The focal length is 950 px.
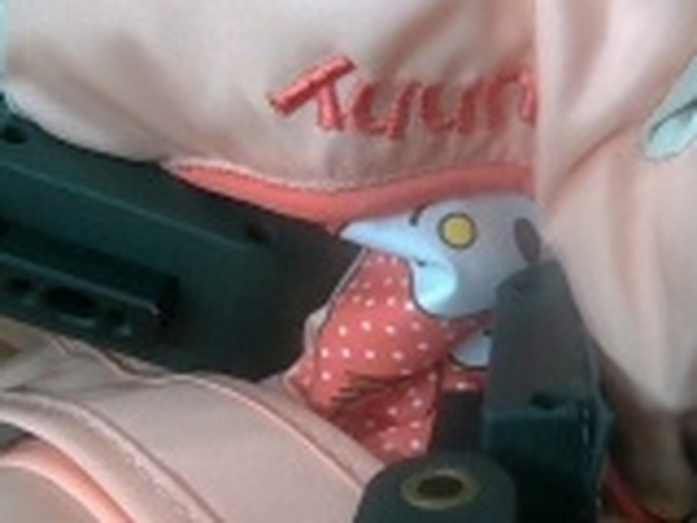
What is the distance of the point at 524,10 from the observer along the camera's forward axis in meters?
0.087

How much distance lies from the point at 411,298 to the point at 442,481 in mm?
33

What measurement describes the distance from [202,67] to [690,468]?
0.058 m

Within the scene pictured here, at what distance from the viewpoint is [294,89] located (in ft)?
0.288

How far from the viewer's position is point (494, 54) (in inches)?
3.51

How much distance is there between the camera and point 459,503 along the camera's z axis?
6.4cm

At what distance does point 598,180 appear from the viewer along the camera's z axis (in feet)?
0.279

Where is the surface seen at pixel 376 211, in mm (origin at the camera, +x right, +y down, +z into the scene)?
(3, -5, 98)

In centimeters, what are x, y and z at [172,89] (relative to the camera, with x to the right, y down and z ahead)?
(-1.5, -1.6, 9.3)

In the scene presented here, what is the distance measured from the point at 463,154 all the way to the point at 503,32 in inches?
0.51

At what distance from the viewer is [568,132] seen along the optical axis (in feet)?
0.278

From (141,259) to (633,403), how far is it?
47 mm

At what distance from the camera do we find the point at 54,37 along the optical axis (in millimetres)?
98

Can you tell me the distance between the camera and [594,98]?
0.271ft

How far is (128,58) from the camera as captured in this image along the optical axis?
0.310 ft

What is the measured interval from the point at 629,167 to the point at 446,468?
0.110 ft

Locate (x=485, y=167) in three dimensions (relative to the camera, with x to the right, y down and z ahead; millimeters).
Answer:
(14, -9, 96)
